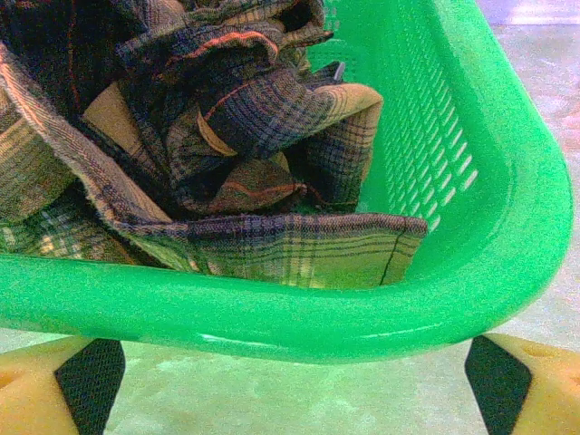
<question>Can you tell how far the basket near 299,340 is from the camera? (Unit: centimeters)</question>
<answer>7.2 cm.</answer>
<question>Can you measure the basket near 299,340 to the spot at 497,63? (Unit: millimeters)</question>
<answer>127 mm.</answer>
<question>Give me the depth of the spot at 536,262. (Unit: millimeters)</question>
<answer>80 mm.</answer>
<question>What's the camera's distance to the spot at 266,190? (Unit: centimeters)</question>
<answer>15.6 cm.</answer>
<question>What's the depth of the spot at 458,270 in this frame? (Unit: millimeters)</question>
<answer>80 mm.</answer>
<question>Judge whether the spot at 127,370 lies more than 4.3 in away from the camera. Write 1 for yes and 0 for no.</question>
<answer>1</answer>
